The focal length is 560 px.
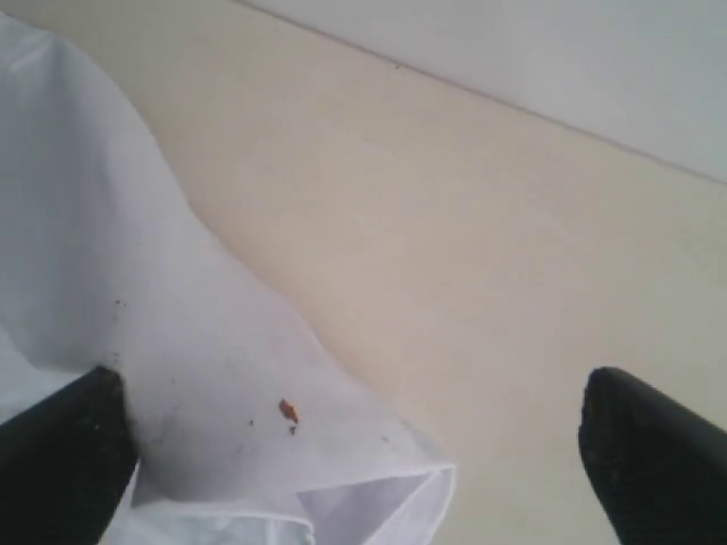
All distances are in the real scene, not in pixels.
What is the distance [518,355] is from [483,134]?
0.116 meters

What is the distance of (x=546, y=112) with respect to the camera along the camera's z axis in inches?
11.27

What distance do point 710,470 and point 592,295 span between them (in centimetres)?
18.1

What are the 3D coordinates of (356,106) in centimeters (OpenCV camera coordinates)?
(-0.3, -8.1, 31.5)

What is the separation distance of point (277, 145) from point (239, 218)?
0.155ft

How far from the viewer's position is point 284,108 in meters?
0.325

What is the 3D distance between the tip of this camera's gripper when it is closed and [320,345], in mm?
147

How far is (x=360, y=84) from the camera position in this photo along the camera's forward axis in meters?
0.319

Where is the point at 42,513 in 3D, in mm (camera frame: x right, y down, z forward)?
(-49, 40, 86)

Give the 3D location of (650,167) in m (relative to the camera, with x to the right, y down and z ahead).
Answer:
(0.137, -0.039, 0.268)

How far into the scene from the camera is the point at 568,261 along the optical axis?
261 mm

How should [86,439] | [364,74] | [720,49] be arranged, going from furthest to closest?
1. [364,74]
2. [720,49]
3. [86,439]

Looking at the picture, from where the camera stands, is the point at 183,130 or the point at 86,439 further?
the point at 183,130

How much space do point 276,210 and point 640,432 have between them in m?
0.232

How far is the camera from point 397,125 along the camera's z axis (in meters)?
0.306

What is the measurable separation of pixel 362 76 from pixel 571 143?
0.396 feet

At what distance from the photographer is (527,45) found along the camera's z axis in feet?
0.797

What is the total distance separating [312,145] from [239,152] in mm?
44

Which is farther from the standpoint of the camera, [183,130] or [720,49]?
[183,130]

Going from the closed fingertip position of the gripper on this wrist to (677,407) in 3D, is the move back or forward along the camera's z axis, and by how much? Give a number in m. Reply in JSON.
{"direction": "back", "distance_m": 0.021}

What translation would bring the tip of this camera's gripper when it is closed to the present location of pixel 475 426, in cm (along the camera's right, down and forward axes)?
(5.0, 4.5, 12.6)

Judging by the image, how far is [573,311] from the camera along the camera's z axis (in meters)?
0.253

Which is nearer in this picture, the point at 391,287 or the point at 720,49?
the point at 720,49

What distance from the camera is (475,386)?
251mm

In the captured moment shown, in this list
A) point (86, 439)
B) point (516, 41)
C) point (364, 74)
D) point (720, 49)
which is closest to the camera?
point (86, 439)

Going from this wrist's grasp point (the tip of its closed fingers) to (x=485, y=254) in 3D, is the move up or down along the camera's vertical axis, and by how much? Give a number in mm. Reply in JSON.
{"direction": "up", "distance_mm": 30}

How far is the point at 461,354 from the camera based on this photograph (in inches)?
10.13
